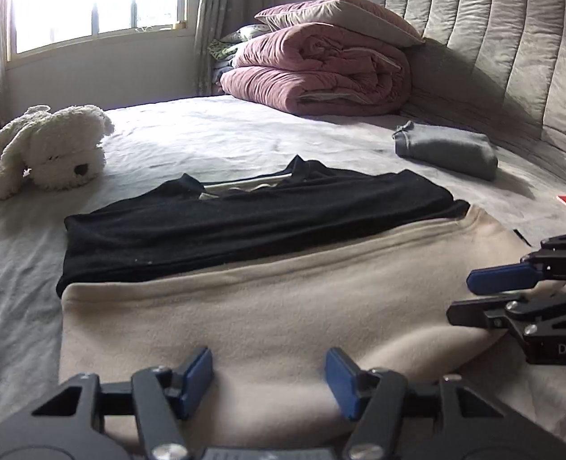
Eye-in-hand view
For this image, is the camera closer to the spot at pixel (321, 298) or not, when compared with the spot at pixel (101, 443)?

no

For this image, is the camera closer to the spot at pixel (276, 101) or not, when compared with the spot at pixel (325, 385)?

no

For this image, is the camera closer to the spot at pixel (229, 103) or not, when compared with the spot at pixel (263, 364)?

no

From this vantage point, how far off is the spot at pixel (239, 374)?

5.5 inches.

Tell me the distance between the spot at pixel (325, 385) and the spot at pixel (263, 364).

Close to 1.2 inches.

